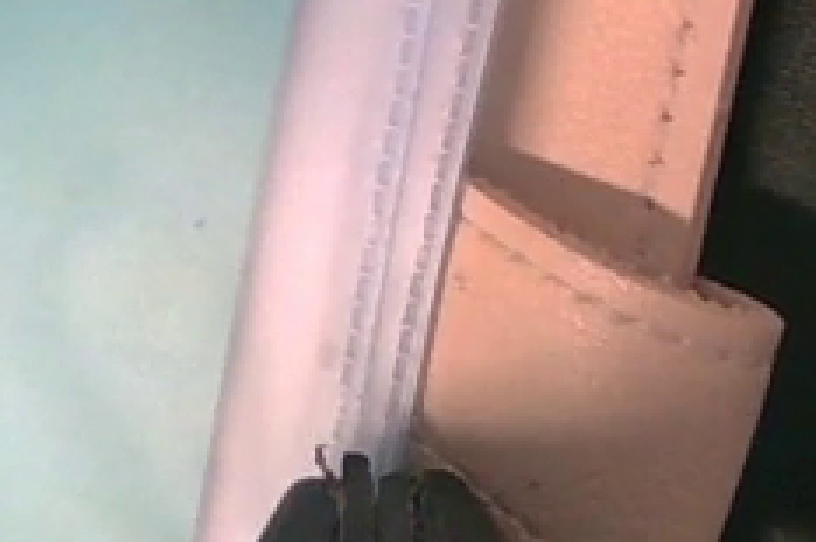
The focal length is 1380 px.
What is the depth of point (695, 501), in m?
0.09
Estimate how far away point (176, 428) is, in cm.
10.2
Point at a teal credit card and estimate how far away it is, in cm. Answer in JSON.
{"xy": [57, 243], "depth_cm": 10.5}
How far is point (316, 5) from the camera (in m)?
0.09
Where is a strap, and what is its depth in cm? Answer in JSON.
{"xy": [618, 400], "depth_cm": 8.8}
